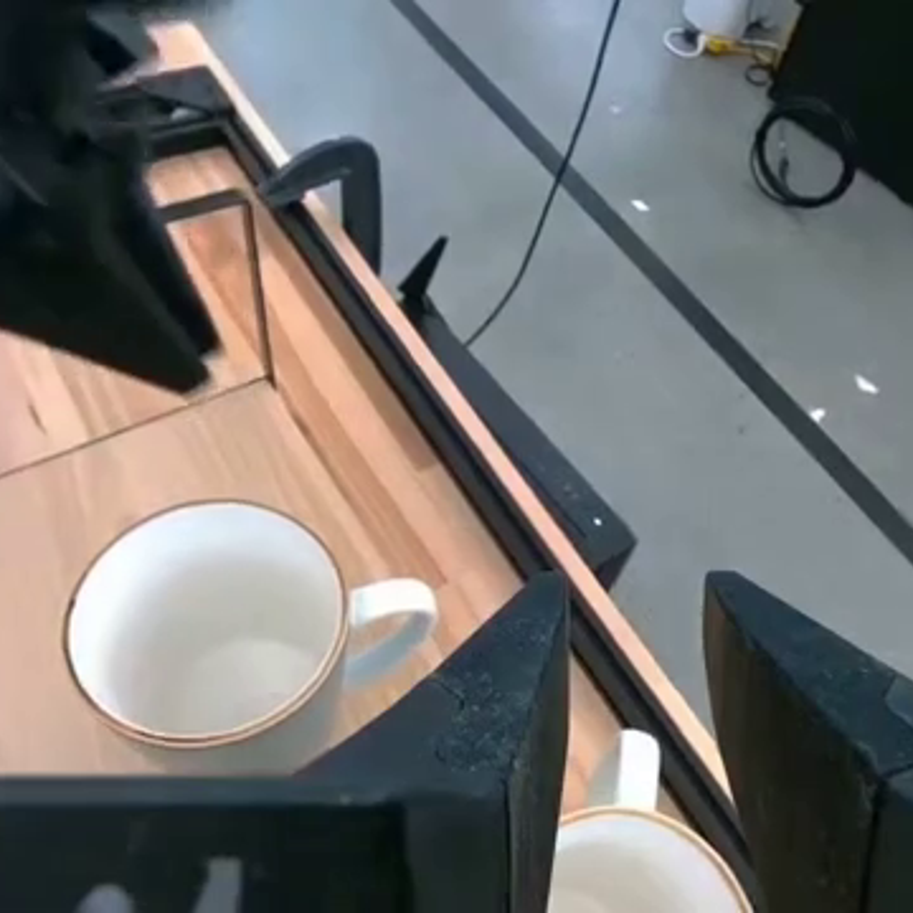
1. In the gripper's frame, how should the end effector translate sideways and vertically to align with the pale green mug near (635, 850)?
In the end effector's frame, pointing the fingers straight at the pale green mug near (635, 850) calls for a shift of 1.2 centimetres right and 16.5 centimetres down.
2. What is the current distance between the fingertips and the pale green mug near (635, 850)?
The fingertips are 20.4 centimetres from the pale green mug near (635, 850).
